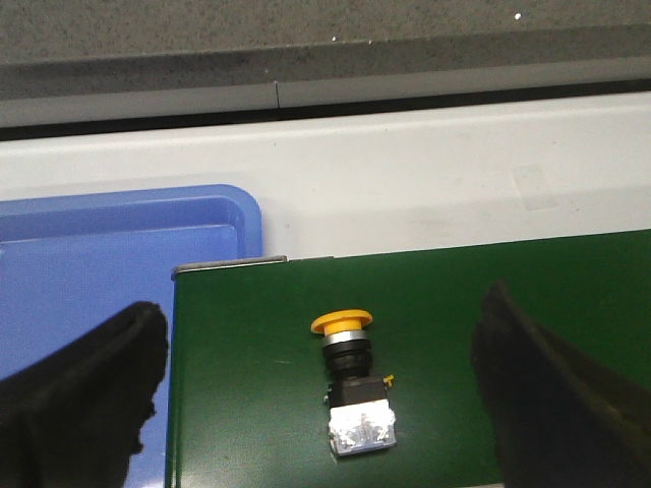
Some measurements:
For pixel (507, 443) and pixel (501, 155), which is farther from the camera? Pixel (501, 155)
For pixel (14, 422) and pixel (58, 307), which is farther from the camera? Pixel (58, 307)
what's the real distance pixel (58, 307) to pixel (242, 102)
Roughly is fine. 9 inches
